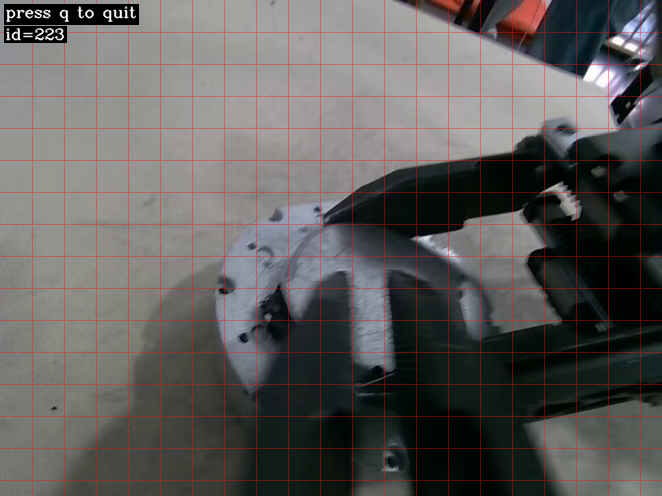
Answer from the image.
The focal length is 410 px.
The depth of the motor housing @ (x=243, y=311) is 0.117 m.
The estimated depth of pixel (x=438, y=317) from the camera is 0.077 m.
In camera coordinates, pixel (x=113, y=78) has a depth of 0.209 m.
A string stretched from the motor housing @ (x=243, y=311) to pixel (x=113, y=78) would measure 0.166 m.
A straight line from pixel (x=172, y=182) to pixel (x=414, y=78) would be 0.219 m long.
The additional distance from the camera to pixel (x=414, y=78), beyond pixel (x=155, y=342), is 0.183 m.
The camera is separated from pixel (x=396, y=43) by 0.349 m.
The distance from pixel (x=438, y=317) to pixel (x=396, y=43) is 0.336 m.
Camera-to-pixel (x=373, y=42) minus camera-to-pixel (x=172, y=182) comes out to 0.161 m.
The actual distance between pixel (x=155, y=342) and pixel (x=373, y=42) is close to 0.304 m.
